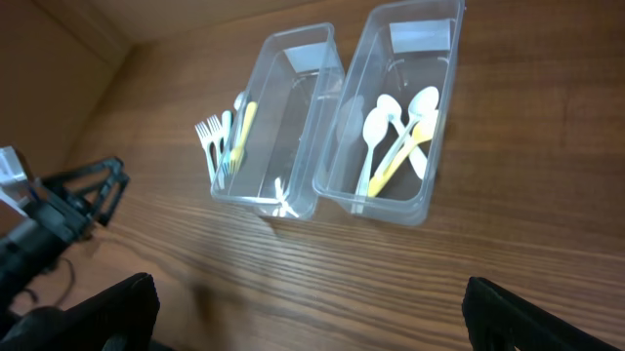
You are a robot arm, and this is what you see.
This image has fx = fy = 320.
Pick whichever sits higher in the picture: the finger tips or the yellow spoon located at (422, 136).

The yellow spoon located at (422, 136).

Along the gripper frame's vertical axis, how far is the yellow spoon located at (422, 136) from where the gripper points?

Down 6.3 cm.

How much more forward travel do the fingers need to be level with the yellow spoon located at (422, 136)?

Approximately 35.4 cm.

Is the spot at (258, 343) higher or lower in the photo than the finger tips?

Lower.

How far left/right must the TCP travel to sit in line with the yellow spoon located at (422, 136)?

Right 15.5 cm.

